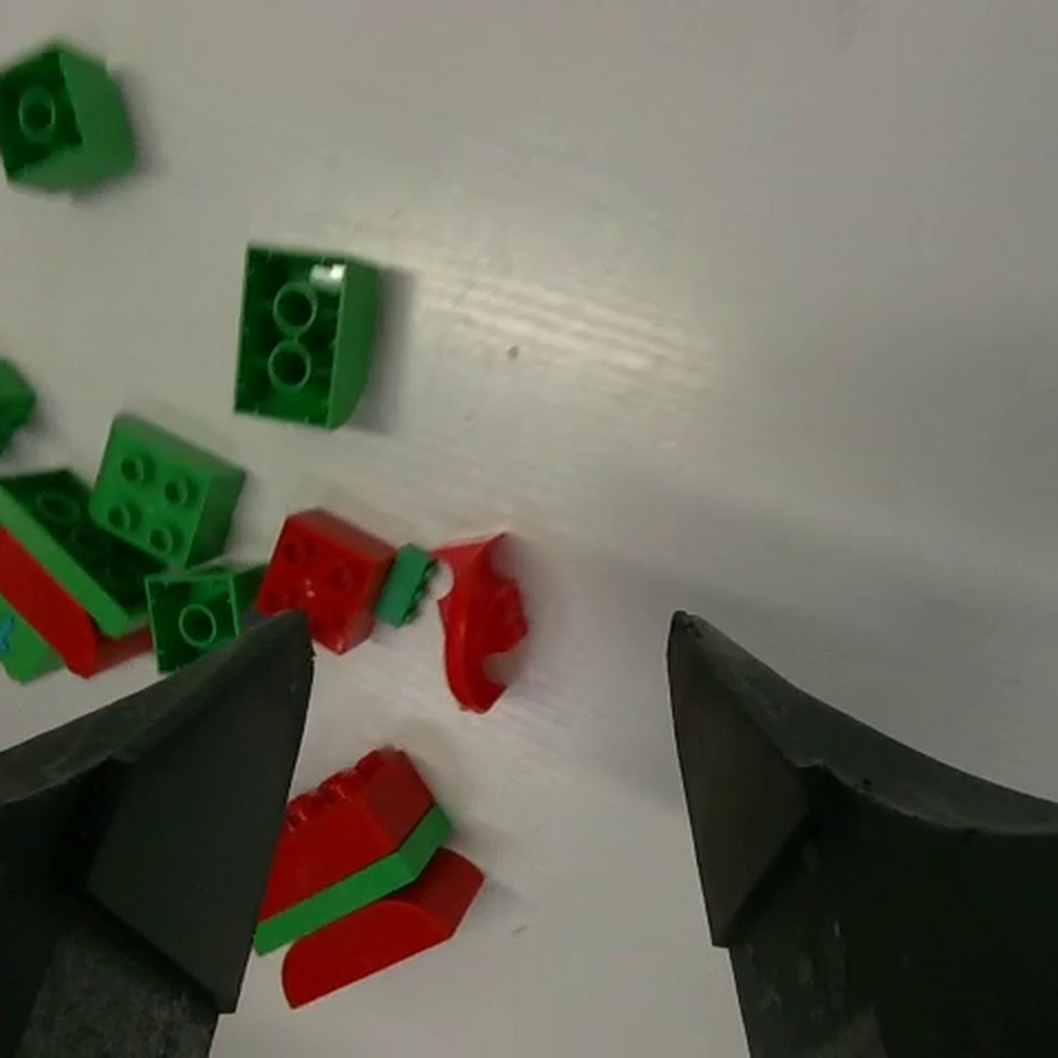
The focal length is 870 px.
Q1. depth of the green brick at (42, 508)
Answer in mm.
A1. 270 mm.

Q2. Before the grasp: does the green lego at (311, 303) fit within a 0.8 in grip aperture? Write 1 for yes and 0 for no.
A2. 0

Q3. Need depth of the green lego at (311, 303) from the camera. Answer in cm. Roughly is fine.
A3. Depth: 24 cm.

